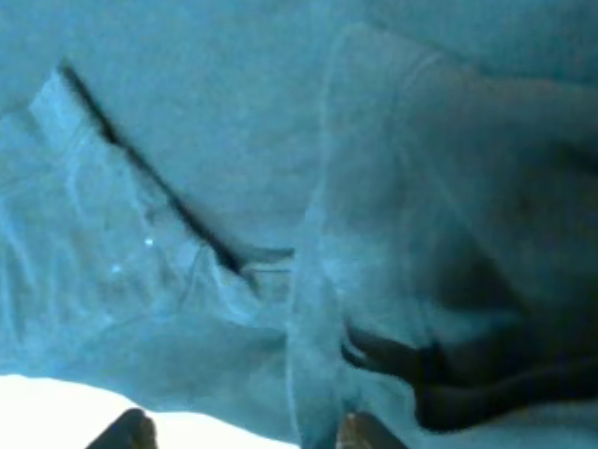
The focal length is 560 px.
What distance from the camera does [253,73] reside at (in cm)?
15.1

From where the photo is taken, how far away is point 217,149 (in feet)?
0.52

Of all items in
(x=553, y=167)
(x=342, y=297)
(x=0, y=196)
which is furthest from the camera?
(x=0, y=196)

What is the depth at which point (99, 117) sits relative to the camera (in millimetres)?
170

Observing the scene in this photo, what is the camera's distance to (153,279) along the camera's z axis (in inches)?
6.57

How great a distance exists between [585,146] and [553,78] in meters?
0.02

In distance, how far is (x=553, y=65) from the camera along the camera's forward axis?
0.420 ft

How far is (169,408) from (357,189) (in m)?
0.10

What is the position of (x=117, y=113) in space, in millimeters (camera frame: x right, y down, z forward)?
(-56, -34, 168)

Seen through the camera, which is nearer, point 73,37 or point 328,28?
point 328,28

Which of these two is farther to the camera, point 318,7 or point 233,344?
point 233,344

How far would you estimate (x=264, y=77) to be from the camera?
0.495 feet

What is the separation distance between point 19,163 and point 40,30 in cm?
4.6

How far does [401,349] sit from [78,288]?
10.5 centimetres

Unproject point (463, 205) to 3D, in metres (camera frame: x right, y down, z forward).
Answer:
(0.037, -0.004, 0.132)

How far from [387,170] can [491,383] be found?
0.183ft

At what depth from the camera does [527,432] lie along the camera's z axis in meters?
0.13

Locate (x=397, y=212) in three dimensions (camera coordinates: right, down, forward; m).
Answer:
(0.023, -0.003, 0.137)

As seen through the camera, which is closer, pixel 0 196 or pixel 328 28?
pixel 328 28

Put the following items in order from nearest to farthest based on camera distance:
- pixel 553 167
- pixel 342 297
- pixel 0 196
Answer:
pixel 553 167, pixel 342 297, pixel 0 196

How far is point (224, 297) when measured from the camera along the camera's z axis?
6.24 inches

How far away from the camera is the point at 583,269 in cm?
12.6

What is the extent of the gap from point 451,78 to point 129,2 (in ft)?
0.30
